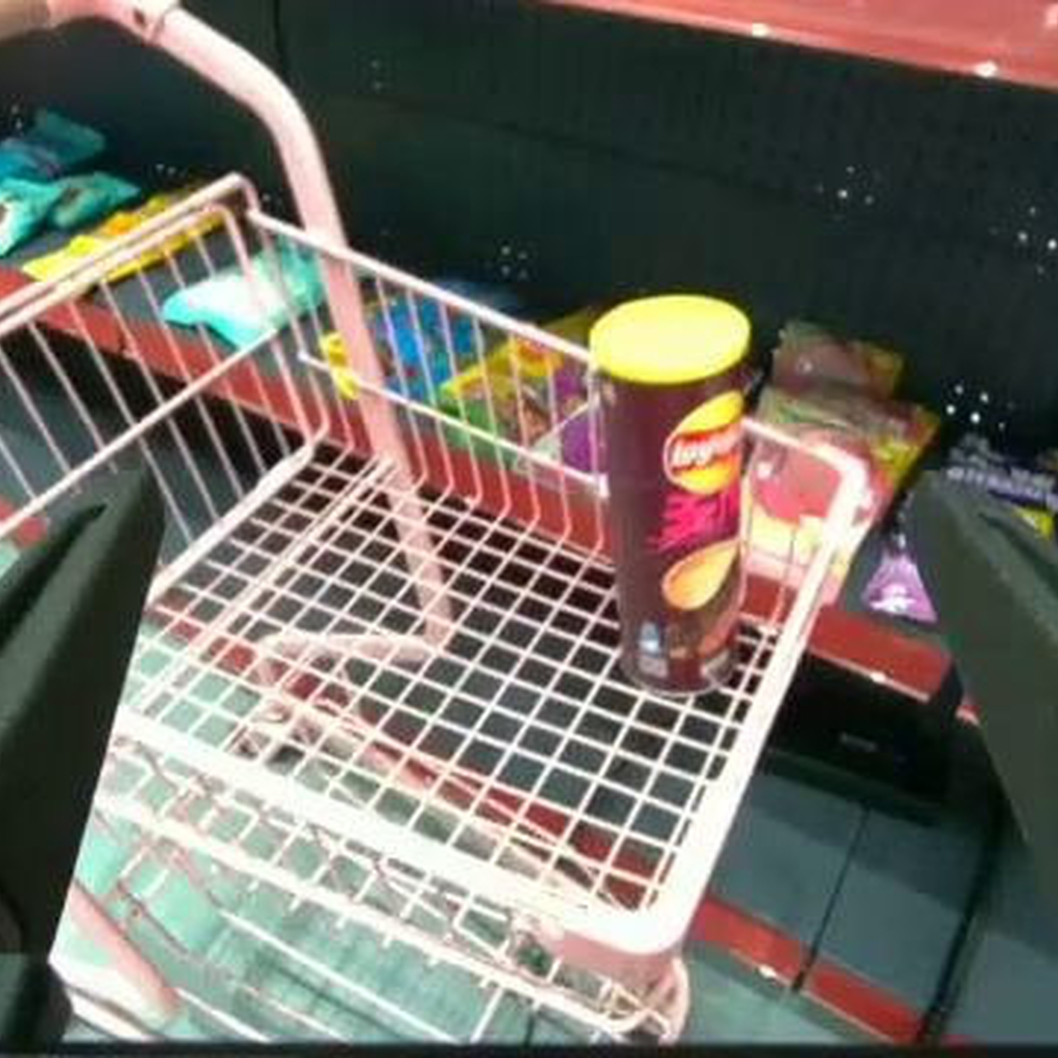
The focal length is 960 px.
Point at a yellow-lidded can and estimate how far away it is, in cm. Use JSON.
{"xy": [668, 342], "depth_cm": 42.0}
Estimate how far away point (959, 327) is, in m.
0.83
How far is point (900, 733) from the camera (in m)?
1.03
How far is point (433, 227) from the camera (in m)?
1.05
